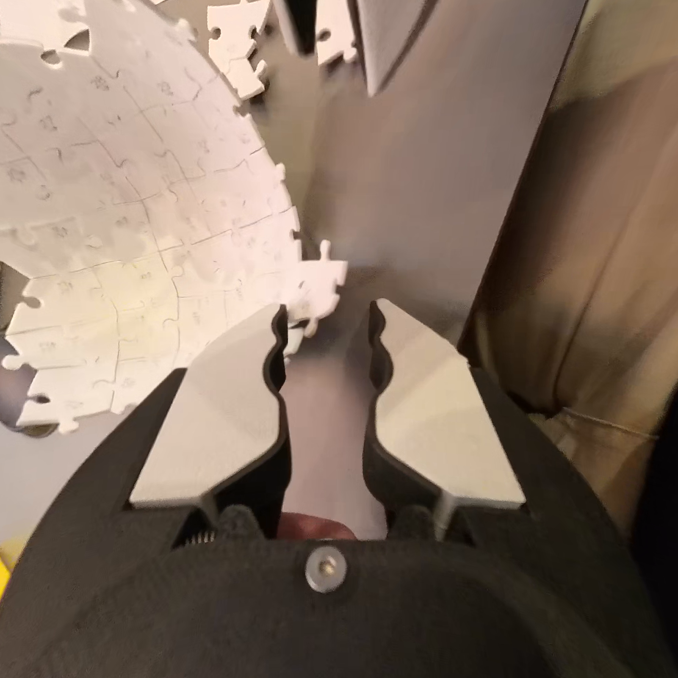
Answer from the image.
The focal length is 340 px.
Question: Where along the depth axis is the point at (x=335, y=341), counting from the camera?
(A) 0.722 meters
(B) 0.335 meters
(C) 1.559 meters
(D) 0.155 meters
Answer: D

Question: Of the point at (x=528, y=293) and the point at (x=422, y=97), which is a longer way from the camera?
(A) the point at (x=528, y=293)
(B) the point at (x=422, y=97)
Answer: A

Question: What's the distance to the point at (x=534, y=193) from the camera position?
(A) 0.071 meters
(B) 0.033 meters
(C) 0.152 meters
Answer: C

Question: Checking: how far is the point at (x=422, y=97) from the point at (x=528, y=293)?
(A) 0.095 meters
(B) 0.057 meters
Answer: A

